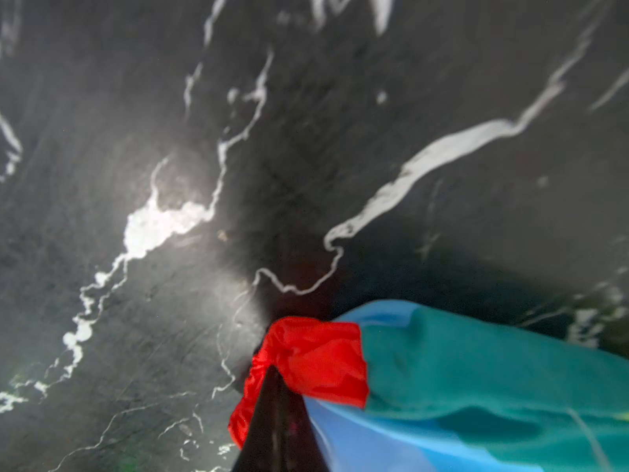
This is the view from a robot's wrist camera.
Prompt: distance the surface at column 24, row 280 and the surface at column 182, row 121
Response: Around 2.9 inches.

Prompt: distance the surface at column 587, row 301 and the surface at column 553, row 101
Response: Around 2.6 inches.

Prompt: distance the surface at column 282, row 438 and the surface at column 531, row 255
Response: Around 3.3 inches.

Prompt: If I'm looking through this camera, how far away is the surface at column 553, row 101?
Response: Around 2.5 inches.

Prompt: Give me the depth of the surface at column 531, row 255.
Response: Around 3.3 inches.

Prompt: Depth reading at the surface at column 182, row 121?
Response: Around 2.2 inches.

Prompt: Guess how far the surface at column 282, row 438 is from the lens.
Response: Around 2.5 inches.

Prompt: Please report the distance between the lens and the surface at column 587, row 301.
Response: Around 3.8 inches.

